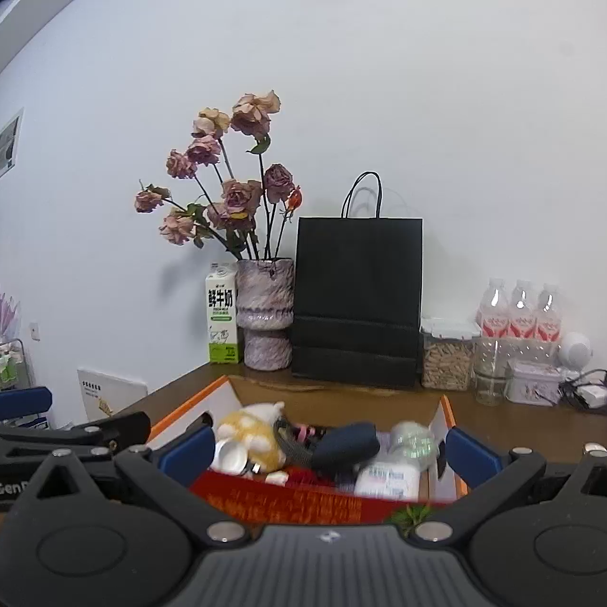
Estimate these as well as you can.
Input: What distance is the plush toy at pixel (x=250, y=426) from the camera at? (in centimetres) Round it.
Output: That's 42 cm.
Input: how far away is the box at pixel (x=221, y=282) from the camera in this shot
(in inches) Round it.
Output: Close to 30 in.
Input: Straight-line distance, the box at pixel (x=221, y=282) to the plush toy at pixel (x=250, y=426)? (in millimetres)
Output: approx 454 mm
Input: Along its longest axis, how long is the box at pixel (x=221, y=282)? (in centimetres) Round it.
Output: It measures roughly 23 cm.
